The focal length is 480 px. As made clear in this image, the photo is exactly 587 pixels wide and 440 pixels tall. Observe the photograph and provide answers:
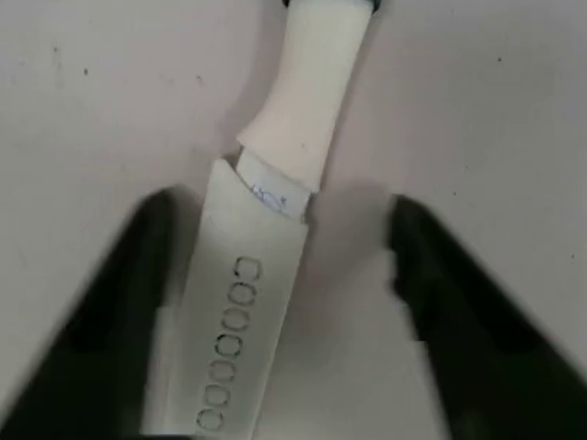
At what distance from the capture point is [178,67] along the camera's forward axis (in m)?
0.116

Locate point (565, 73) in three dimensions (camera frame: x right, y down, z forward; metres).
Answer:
(0.069, -0.038, 0.129)

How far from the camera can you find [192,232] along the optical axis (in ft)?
0.403

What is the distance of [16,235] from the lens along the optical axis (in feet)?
0.382

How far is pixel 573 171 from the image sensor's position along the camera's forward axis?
5.22 inches

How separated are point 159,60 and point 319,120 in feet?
0.139

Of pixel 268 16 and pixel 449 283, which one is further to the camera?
pixel 268 16

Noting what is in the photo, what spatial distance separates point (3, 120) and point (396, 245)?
103mm

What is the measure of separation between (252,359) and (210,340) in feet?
0.041

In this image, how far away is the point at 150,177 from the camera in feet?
0.389

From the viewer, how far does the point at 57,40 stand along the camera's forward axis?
11.2 cm

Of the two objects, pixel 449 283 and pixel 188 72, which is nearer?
pixel 449 283

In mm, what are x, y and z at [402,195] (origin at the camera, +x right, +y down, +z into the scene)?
(27, -6, 125)

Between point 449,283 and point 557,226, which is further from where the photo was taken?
point 557,226

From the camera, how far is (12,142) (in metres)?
0.113

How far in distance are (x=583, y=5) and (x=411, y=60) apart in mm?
46

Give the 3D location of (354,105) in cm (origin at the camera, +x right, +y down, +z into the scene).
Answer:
(1.5, -2.9, 12.2)

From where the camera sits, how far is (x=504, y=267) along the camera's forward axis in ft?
0.438

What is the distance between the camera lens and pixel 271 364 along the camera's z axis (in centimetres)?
12.8

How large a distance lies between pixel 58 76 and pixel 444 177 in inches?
3.99
